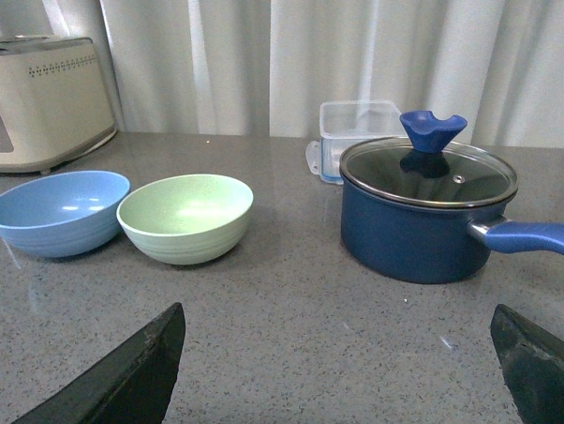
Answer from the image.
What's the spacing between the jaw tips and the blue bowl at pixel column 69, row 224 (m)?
The gap between the jaw tips and the blue bowl at pixel column 69, row 224 is about 0.332 m.
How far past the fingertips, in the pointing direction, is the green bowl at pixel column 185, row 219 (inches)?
In the gripper's forward direction, the gap from the tips to the green bowl at pixel column 185, row 219 measures 11.9 in.
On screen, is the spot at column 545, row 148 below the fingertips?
Nope.
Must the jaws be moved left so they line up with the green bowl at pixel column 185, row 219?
yep
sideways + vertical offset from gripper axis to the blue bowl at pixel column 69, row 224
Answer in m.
In gripper coordinates, pointing the fingers straight at the blue bowl at pixel column 69, row 224 calls for a shift of 0.224 m left and 0.099 m down.
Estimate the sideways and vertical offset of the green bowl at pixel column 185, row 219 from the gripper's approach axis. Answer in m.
In gripper coordinates, pointing the fingers straight at the green bowl at pixel column 185, row 219 calls for a shift of 0.141 m left and 0.136 m down.
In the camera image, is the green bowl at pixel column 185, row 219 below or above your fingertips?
The green bowl at pixel column 185, row 219 appears above the fingertips in the camera image.
